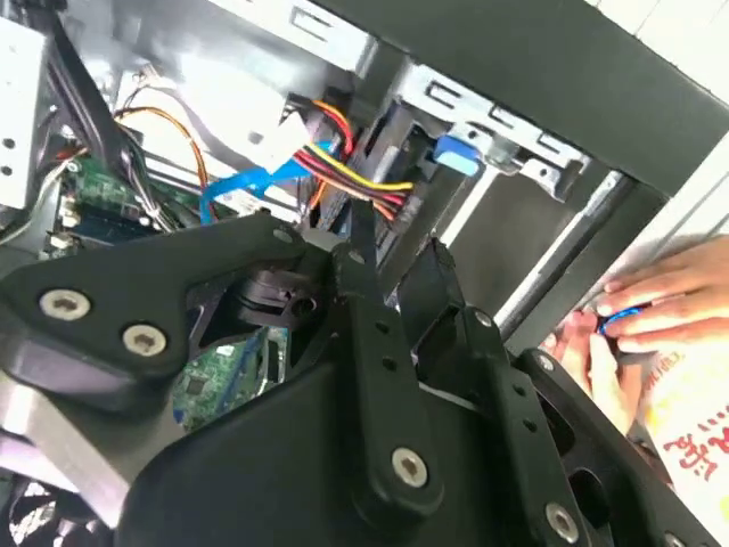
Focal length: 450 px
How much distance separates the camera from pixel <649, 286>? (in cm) 40.5 cm
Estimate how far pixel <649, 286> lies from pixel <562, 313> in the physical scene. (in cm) 26.4 cm
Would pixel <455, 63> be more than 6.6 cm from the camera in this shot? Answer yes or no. yes
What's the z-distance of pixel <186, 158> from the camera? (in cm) 30.6 cm
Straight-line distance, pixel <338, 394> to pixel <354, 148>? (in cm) 17.4 cm
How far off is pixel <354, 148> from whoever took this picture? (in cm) 23.0 cm
